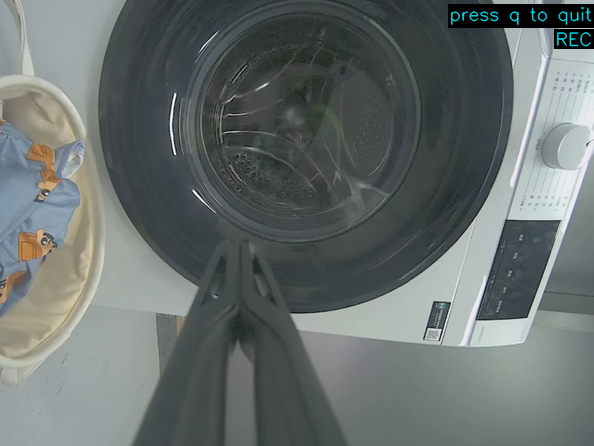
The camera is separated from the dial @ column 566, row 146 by 0.49m.
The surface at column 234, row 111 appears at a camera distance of 0.50m.
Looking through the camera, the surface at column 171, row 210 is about 0.49m away.
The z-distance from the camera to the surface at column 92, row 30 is 0.43m.
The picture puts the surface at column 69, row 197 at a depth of 0.38m.
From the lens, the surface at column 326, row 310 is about 0.52m away.
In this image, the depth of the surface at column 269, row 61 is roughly 0.48m.
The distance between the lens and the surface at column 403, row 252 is 0.49m.
